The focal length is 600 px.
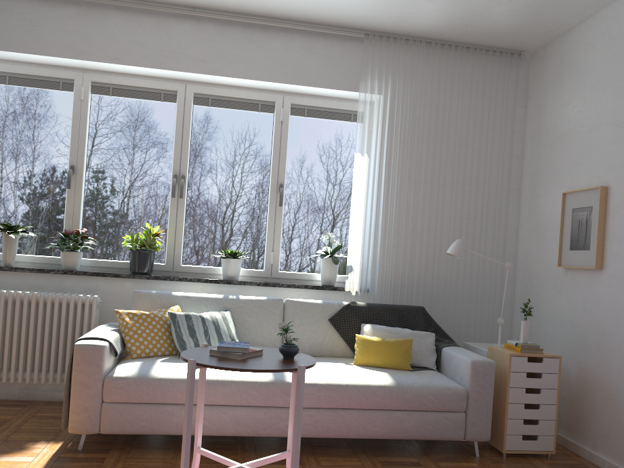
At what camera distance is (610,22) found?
389cm

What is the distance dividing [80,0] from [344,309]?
2881 millimetres

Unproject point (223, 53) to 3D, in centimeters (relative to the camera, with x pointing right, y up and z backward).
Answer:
(-66, 135, -454)

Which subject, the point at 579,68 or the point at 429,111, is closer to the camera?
the point at 579,68

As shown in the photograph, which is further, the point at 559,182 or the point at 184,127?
the point at 184,127

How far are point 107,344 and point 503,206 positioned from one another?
3.13m

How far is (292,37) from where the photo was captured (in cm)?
462

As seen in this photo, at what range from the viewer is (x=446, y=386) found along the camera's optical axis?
356cm

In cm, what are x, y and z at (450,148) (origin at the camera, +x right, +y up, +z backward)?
(108, 67, -470)

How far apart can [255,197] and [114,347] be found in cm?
183

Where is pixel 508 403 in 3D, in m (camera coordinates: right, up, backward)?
(1.20, -1.04, -3.63)

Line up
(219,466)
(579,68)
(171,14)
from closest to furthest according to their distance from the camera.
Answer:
(219,466)
(579,68)
(171,14)

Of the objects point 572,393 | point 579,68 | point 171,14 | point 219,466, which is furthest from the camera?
point 171,14

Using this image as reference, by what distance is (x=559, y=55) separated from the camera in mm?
4467

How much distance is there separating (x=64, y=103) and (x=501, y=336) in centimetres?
386

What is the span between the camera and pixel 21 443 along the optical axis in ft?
10.9

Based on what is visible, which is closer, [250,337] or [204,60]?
[250,337]

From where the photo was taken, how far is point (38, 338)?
13.3 ft

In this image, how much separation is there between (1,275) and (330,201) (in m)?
2.49

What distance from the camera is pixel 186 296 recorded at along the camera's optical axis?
412 cm

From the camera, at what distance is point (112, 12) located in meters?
4.42

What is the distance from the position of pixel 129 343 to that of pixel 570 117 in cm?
335

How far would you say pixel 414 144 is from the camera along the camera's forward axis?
4.67 metres
